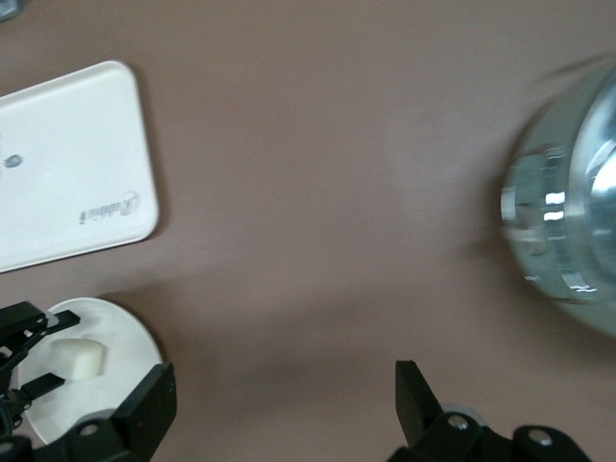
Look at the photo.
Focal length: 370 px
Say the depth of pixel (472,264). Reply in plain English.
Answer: In this image, the depth of pixel (472,264) is roughly 367 millimetres.
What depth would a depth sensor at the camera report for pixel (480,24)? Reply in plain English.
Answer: The depth of pixel (480,24) is 366 millimetres.
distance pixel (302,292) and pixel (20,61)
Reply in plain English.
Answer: distance from pixel (302,292) to pixel (20,61) is roughly 473 millimetres
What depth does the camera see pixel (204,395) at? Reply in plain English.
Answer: From the viewpoint of this photo, pixel (204,395) is 428 millimetres away.
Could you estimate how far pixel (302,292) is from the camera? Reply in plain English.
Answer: Pixel (302,292) sits 403 millimetres from the camera.
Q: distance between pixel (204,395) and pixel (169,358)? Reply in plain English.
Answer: Straight-line distance, pixel (204,395) to pixel (169,358): 59 millimetres.
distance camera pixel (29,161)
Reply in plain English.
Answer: The distance between the lens and pixel (29,161) is 471 millimetres.
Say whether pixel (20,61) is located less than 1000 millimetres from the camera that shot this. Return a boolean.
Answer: true
